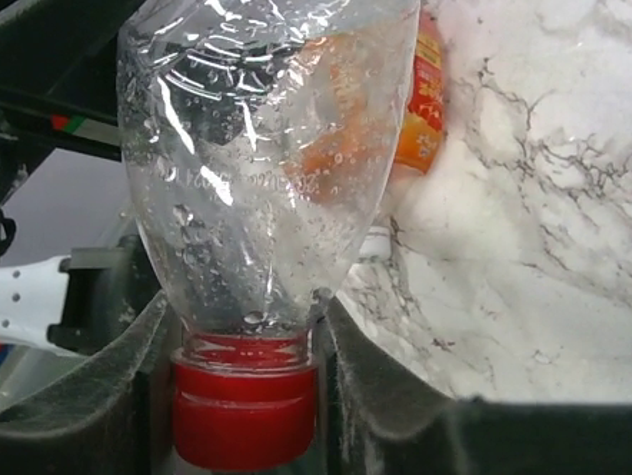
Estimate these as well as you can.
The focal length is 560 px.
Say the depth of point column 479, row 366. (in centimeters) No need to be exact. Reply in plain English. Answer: As far as I can tell, point column 479, row 366 is 32 centimeters from the camera.
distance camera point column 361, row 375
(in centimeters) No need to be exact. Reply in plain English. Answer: The distance between the lens and point column 361, row 375 is 9 centimeters.
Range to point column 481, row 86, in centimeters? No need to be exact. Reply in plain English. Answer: Along the camera's viewing axis, point column 481, row 86 is 37 centimeters out.
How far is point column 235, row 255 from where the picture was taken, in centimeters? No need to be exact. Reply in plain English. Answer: Measured from the camera, point column 235, row 255 is 10 centimeters away.
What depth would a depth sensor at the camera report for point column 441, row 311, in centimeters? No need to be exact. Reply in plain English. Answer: In this image, the depth of point column 441, row 311 is roughly 34 centimeters.
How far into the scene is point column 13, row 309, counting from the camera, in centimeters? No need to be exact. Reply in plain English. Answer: In camera coordinates, point column 13, row 309 has a depth of 36 centimeters.
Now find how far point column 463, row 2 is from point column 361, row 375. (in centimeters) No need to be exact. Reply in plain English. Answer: Point column 463, row 2 lies at a distance from point column 361, row 375 of about 37 centimeters.
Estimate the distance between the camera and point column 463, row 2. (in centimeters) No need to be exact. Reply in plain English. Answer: Point column 463, row 2 has a depth from the camera of 40 centimeters.
